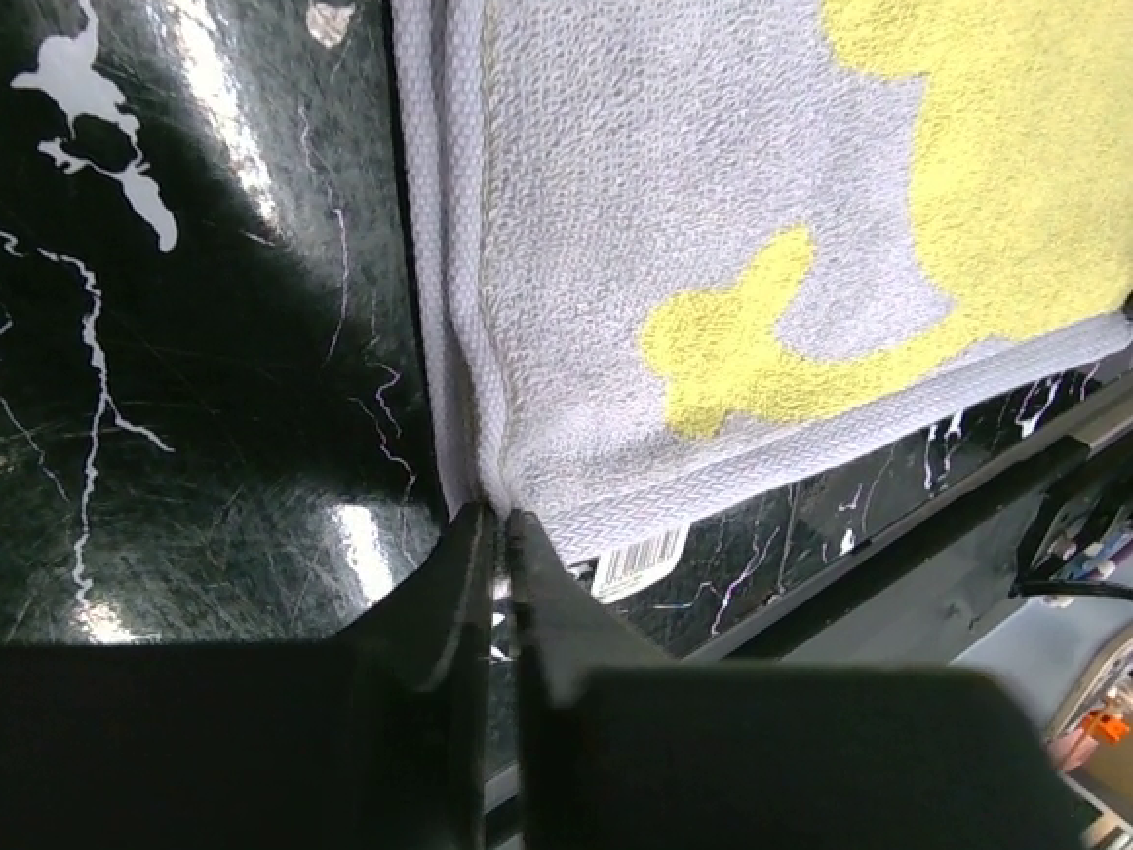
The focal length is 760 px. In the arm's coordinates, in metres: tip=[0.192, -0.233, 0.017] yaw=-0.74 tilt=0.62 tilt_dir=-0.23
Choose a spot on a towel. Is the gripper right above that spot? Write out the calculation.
Towel: pixel (753, 213)
Where the gripper would land: (502, 532)
Gap right in the picture ≈ 0.060 m
Gap up in the picture ≈ 0.053 m
Picture right, in the arm's axes = (cos(yaw), sin(yaw)) = (cos(-0.74), sin(-0.74)) = (0.738, -0.674)
Picture up, in the arm's axes = (-sin(yaw), cos(yaw)) = (0.674, 0.738)
Move = gap right · picture right + gap up · picture up = 0.060 · (0.738, -0.674) + 0.053 · (0.674, 0.738) = (0.080, -0.001) m
New position = tip + move = (0.192, -0.233) + (0.080, -0.001) = (0.272, -0.234) m
Length of the move = √(0.080² + (-0.001)²) = 0.080 m
Lined up (within 0.02 m)? 0.080 ≥ 0.02, so no
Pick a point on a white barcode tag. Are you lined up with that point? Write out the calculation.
White barcode tag: pixel (640, 564)
Where the gripper would land: (502, 532)
Gap right in the picture ≈ 0.049 m
Gap up in the picture ≈ -0.038 m
Picture right, in the arm's axes = (cos(yaw), sin(yaw)) = (cos(-0.74), sin(-0.74)) = (0.738, -0.674)
Picture up, in the arm's axes = (-sin(yaw), cos(yaw)) = (0.674, 0.738)
Move = gap right · picture right + gap up · picture up = 0.049 · (0.738, -0.674) + (-0.038) · (0.674, 0.738) = (0.011, -0.061) m
New position = tip + move = (0.192, -0.233) + (0.011, -0.061) = (0.203, -0.294) m
Length of the move = √(0.011² + (-0.061)²) = 0.062 m
Lined up (within 0.02 m)? 0.062 ≥ 0.02, so no
